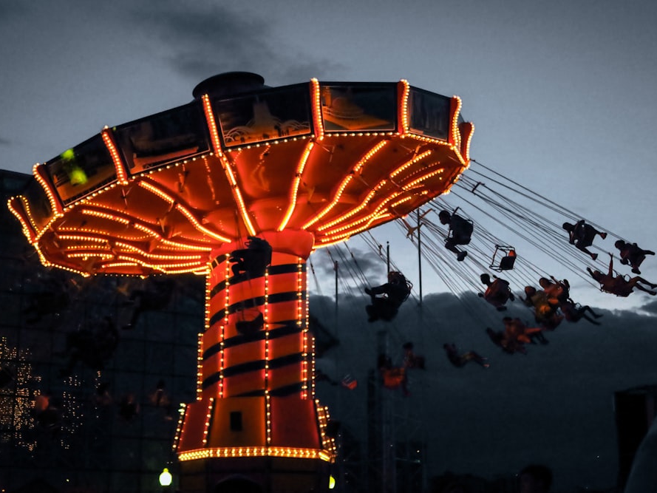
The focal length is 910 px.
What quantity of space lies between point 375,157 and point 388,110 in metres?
2.06

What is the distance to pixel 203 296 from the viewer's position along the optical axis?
115ft

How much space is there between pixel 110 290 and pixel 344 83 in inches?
773

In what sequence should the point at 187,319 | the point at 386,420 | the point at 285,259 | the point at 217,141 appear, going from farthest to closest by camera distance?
1. the point at 187,319
2. the point at 386,420
3. the point at 285,259
4. the point at 217,141

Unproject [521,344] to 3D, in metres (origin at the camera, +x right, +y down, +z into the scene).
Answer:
(4.16, 2.11, 19.72)

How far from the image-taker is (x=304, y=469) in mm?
17301

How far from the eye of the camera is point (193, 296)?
1376 inches

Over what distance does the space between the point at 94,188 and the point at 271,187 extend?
11.6ft

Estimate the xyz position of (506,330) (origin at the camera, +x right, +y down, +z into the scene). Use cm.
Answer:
(386, 183, 1981)

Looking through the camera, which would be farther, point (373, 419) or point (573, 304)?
point (373, 419)

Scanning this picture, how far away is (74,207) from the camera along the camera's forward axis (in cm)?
1828

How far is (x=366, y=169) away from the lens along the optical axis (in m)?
18.5

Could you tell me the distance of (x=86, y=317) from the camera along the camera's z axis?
3235 cm

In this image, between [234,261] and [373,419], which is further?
[373,419]

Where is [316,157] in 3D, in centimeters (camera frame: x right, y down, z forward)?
(-23, -174, 1782)

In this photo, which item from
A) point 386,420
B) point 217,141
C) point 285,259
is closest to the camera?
point 217,141

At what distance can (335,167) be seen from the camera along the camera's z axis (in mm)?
18249

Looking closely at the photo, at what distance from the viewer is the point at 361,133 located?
16136mm

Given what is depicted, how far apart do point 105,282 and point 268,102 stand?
1896 cm

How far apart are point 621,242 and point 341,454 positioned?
556 inches

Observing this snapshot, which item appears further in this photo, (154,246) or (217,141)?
(154,246)

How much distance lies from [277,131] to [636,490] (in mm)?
13375

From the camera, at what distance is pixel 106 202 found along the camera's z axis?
18758 millimetres
